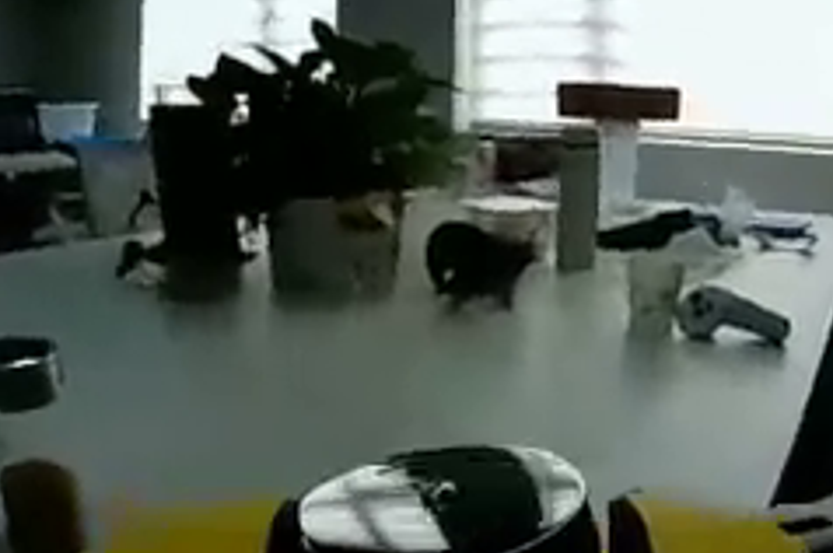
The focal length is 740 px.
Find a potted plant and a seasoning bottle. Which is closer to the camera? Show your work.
Potted plant: at (337, 131), depth ≈ 96.4 cm
Seasoning bottle: at (15, 369), depth ≈ 31.8 cm
Depths: 31.8 < 96.4
Answer: seasoning bottle
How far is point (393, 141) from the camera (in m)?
1.00
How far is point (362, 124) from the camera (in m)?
0.96
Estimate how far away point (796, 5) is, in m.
2.07
